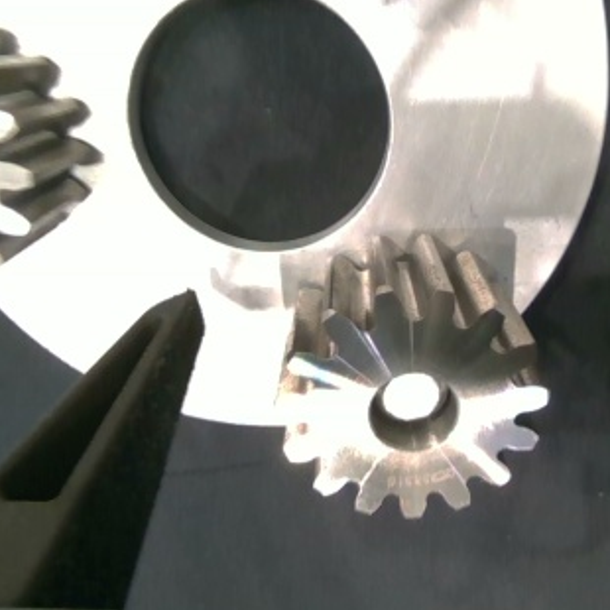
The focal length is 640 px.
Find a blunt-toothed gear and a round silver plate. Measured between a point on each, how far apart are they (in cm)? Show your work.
Blunt-toothed gear: at (408, 386), depth ≈ 11.6 cm
Round silver plate: at (487, 52), depth ≈ 12.5 cm
Difference across the image ≈ 6.7 cm
Depth difference = 12.5 - 11.6 = 0.9 cm
Total distance = √(difference across the image² + depth difference²) = √(6.7² + 0.9²) = 6.8 cm
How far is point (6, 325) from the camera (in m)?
0.15
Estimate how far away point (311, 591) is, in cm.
18.9
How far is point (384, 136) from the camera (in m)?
0.13
